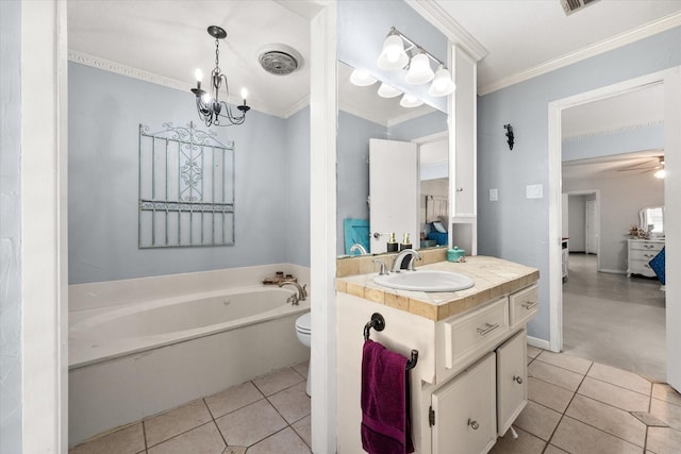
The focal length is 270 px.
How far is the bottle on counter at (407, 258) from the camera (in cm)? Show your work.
Endpoints: (405, 233), (405, 269)
Real size ~ 22.5 cm
Size in the image = 269 - 233 = 36 px
Depth = focal length * real size / size in the image = 270 * 22.5 / 36 = 168.8 cm
